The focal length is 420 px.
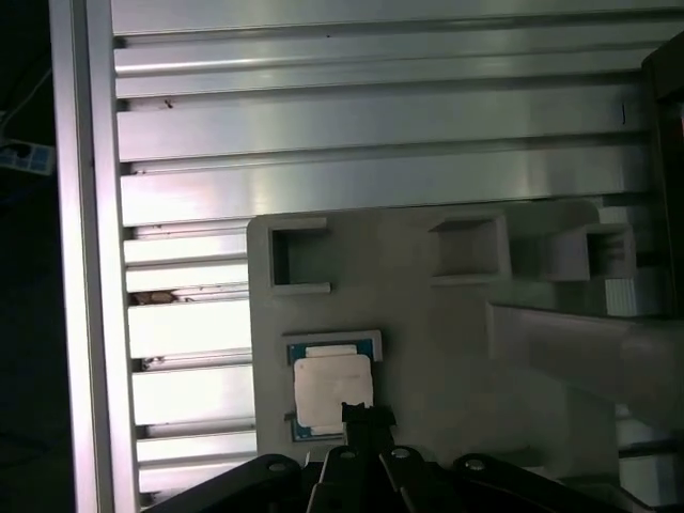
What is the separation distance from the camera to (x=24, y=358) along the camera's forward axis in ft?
3.383

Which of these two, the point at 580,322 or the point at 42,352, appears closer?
the point at 580,322

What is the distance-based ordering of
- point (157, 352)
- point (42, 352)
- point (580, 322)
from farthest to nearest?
point (42, 352) → point (157, 352) → point (580, 322)

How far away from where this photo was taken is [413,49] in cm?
26.8

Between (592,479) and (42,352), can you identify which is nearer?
(592,479)

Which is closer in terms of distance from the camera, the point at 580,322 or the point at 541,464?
the point at 580,322

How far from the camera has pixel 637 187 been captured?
0.269m

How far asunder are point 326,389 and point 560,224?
174 millimetres

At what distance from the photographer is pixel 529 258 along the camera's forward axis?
0.849 feet

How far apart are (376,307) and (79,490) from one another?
205 mm

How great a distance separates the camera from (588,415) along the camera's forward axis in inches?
10.12

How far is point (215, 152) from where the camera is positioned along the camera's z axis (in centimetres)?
25.9

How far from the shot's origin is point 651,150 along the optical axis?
0.885 feet

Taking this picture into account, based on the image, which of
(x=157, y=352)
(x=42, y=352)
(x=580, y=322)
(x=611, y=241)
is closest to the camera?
(x=580, y=322)

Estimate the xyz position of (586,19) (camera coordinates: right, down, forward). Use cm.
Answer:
(16.0, -15.8, 27.3)

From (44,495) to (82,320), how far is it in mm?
1110

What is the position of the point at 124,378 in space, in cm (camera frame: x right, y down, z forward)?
(-13.0, 7.0, 25.1)

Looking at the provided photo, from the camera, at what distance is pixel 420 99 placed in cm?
26.6

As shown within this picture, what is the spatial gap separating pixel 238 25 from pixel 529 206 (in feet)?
0.704

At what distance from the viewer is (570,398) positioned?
0.257 m

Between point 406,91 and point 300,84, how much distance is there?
0.067m

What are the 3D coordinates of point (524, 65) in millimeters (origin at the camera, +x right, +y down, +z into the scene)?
(117, -126, 270)

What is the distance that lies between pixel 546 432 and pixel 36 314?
1178 millimetres
